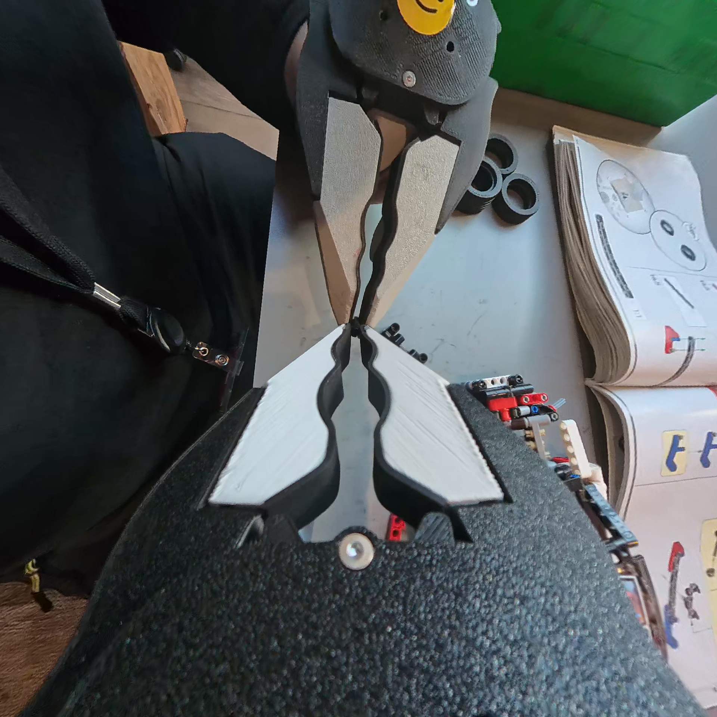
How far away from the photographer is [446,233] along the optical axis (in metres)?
0.264

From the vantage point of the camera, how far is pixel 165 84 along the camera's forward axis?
2.521ft

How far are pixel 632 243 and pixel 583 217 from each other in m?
0.059

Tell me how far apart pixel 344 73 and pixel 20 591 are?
1.179 m

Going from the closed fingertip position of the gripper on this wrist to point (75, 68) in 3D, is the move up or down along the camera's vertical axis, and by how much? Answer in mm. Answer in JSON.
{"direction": "up", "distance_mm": 127}

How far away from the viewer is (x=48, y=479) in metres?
0.150

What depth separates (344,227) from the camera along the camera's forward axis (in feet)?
0.457

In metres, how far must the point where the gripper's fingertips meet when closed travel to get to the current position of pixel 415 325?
0.103

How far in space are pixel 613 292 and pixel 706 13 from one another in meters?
0.229

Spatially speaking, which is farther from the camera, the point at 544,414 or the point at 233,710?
the point at 544,414

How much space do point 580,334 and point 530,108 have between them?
23.9 centimetres

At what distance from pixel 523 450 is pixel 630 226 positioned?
342 mm

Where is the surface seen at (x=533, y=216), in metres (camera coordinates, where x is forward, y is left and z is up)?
(0.289, -0.168, 0.137)

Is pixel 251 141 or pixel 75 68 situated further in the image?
pixel 251 141

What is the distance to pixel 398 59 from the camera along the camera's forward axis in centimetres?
12.6

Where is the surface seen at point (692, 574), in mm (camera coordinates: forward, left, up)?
(262, -290, -188)

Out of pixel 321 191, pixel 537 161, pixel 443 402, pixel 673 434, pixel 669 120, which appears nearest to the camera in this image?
pixel 443 402

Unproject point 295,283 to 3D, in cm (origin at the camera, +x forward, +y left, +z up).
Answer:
(22.7, 4.8, 5.7)

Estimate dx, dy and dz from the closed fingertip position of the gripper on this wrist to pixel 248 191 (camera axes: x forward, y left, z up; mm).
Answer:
(179, 121, 170)

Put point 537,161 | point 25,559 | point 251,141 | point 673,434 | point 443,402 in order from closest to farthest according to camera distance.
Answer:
point 443,402
point 25,559
point 673,434
point 537,161
point 251,141

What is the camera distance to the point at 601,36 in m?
0.257

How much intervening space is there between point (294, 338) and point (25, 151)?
153 millimetres

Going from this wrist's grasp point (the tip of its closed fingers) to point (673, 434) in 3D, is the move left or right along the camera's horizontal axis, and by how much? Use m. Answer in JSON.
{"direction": "right", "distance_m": 0.256}

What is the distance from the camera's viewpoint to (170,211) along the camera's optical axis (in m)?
0.215

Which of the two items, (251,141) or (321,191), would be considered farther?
(251,141)

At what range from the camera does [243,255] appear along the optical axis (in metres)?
0.313

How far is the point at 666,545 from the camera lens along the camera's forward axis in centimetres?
25.9
